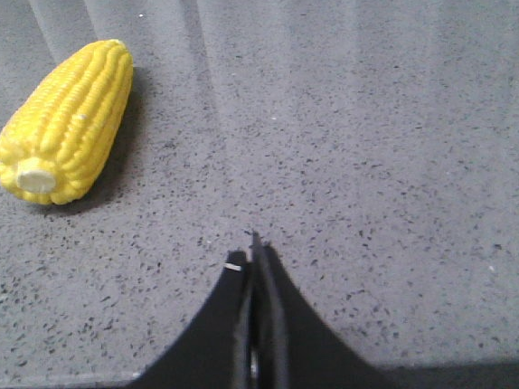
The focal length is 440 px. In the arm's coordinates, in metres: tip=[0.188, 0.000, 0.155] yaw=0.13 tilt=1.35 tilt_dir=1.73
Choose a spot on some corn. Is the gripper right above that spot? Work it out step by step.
Corn: pixel (54, 144)
Where the gripper would land: (280, 384)
Offset right in the picture ≈ -0.094 m
Offset up in the picture ≈ 0.100 m
Picture right, in the arm's axes = (cos(yaw), sin(yaw)) = (cos(0.13), sin(0.13)) = (0.992, 0.130)
Picture up, in the arm's axes = (-sin(yaw), cos(yaw)) = (-0.130, 0.992)
Move = offset right × picture right + offset up × picture up = -0.094 × (0.992, 0.130) + 0.100 × (-0.130, 0.992) = (-0.106, 0.087) m
New position = tip + move = (0.188, 0.000) + (-0.106, 0.087) = (0.082, 0.087) m
Distance to move = √((-0.106)² + 0.087²) = 0.137 m
Lined up (within 0.02 m)? 0.137 ≥ 0.02, so no
